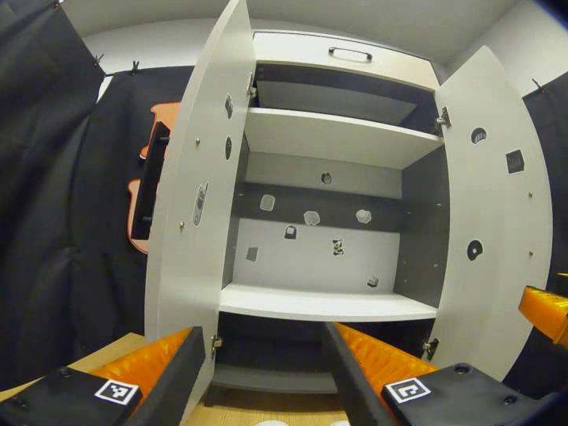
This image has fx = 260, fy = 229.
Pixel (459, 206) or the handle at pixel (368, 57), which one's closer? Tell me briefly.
Pixel (459, 206), I think.
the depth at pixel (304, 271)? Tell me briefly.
The depth is 28.6 inches.
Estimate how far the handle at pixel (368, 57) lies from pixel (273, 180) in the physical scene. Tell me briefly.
Somewhere around 19.5 inches.
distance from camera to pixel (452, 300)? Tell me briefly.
Estimated at 15.4 inches.
